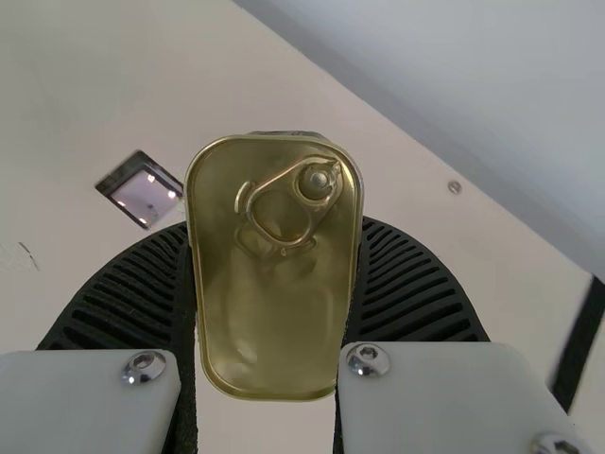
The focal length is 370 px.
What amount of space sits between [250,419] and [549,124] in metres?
0.366

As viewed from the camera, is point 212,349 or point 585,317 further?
point 585,317

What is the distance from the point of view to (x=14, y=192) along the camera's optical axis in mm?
303

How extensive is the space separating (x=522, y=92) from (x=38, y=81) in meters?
0.446

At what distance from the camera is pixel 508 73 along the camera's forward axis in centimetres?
33.1

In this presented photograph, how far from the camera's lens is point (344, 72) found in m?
0.432

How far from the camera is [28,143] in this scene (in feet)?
1.046

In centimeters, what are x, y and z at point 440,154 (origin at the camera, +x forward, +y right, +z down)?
(43.0, 15.9, -8.3)

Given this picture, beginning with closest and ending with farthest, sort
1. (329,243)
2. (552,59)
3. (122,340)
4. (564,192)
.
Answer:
(122,340) → (329,243) → (552,59) → (564,192)

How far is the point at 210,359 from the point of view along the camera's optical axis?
11.8cm

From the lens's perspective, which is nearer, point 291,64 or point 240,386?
point 240,386

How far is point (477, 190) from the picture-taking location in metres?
0.387

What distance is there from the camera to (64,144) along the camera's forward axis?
325mm

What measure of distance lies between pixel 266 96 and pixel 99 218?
196 millimetres

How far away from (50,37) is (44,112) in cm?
8.6

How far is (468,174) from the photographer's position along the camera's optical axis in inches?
16.79

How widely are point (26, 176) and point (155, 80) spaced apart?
0.144 metres

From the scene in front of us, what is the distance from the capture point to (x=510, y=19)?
30.0cm

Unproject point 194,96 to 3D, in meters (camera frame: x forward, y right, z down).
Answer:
(0.365, -0.108, -0.128)

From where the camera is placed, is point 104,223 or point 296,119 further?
point 296,119

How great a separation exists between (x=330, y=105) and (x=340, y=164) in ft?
1.013

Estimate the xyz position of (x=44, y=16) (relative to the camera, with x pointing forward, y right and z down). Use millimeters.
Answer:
(365, -256, -208)

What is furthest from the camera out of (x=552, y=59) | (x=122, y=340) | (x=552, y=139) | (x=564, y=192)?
(x=564, y=192)
